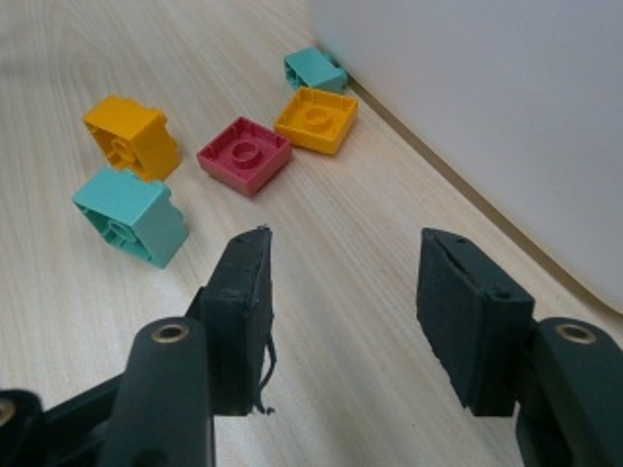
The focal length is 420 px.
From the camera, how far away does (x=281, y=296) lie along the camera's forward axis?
166mm

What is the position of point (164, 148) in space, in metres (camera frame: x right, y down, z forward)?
(-0.069, -0.040, 0.198)

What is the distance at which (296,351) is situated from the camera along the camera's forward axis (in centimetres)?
15.3

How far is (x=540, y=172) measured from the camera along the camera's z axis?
0.140 m

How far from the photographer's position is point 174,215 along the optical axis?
6.72 inches

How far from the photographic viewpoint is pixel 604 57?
0.338 feet

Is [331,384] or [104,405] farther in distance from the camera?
[331,384]

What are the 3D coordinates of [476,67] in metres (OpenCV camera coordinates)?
(0.056, -0.057, 0.144)

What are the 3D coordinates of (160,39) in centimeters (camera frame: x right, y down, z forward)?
(-10.0, -12.8, 27.8)

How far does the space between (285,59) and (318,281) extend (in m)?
0.131

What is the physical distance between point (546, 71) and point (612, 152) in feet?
0.095

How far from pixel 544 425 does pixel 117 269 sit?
16.4cm

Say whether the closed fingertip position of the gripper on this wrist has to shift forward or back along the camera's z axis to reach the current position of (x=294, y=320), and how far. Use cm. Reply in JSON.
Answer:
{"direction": "forward", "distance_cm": 4.7}

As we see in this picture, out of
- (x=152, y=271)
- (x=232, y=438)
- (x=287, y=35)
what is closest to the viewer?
(x=232, y=438)

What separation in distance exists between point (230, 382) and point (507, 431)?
0.341 feet

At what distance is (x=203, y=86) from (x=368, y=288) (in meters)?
0.159

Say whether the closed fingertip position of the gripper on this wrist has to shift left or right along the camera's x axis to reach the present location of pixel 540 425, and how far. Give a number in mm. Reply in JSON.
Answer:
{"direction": "right", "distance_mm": 27}

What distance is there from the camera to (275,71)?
0.249 metres

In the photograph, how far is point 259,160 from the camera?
0.647ft

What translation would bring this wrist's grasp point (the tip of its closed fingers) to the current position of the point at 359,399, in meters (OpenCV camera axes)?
(0.008, 0.050, 0.030)

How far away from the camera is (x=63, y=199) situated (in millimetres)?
202

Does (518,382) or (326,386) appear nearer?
(518,382)

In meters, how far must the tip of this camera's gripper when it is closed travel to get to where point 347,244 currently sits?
0.065

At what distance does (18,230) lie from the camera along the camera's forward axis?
193mm

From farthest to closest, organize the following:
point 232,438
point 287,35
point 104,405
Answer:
1. point 287,35
2. point 232,438
3. point 104,405

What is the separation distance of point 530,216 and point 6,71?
0.314m

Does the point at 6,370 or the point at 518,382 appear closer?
the point at 518,382
